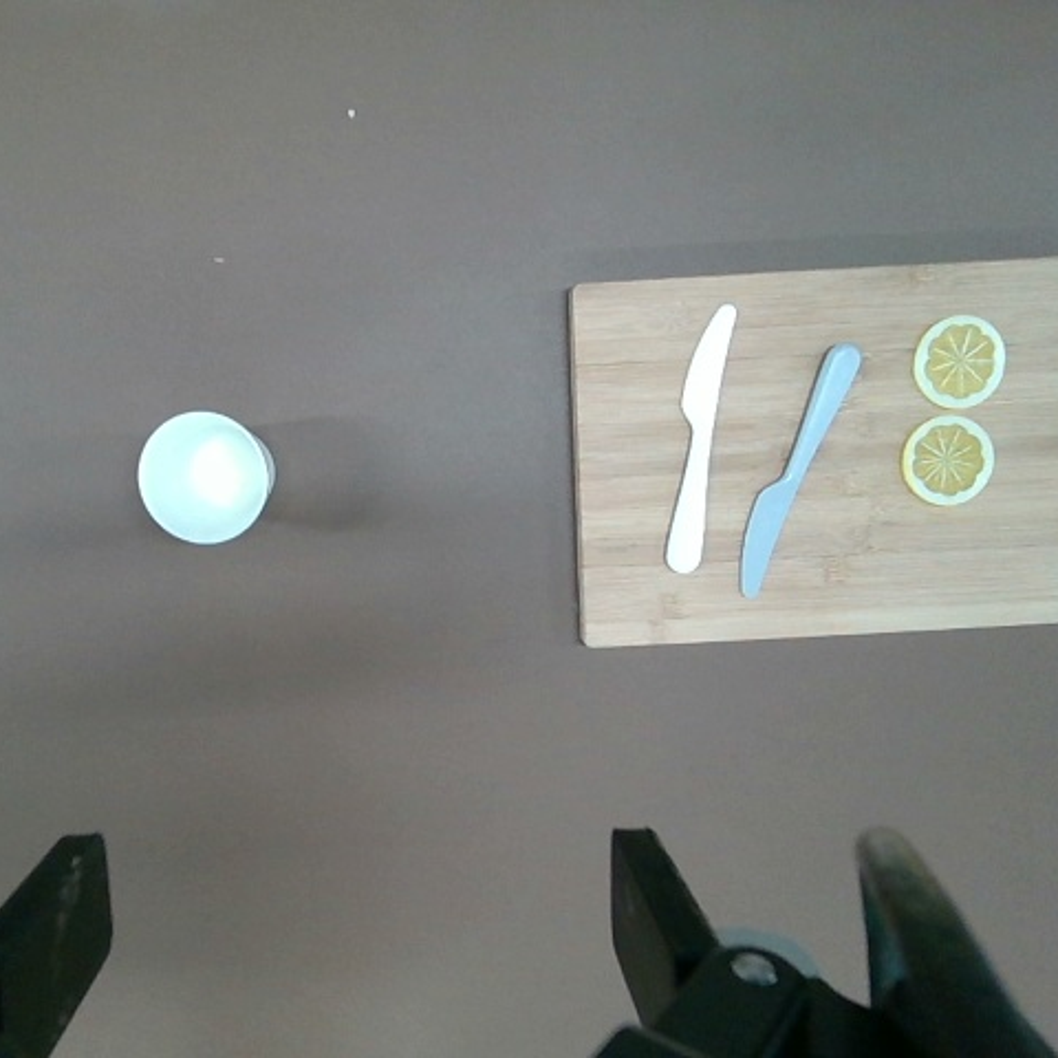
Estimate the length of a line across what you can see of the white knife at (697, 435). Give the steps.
Physical span ~ 16.7 cm
Edges: (677, 571), (715, 314)
Span in the image = sqrt((715 - 677)**2 + (571 - 314)**2) = 260 px
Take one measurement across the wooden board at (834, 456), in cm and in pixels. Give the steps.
Physical span ~ 23.6 cm
Edges: (825, 272), (844, 633)
Span in the image = sqrt((844 - 825)**2 + (633 - 272)**2) = 361 px
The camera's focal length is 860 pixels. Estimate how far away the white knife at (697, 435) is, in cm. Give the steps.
Depth = focal length * physical span / span in the image = 860 * 16.7 / 260 = 55.2 cm
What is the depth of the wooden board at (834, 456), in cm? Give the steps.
Depth = focal length * physical span / span in the image = 860 * 23.6 / 361 = 56.2 cm
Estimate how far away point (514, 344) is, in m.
0.561
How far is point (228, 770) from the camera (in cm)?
59.6
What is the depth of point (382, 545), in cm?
57.7
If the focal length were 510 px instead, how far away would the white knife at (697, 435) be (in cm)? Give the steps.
Depth = focal length * physical span / span in the image = 510 * 16.7 / 260 = 32.8 cm
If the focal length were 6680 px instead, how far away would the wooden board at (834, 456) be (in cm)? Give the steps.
Depth = focal length * physical span / span in the image = 6680 * 23.6 / 361 = 436.7 cm
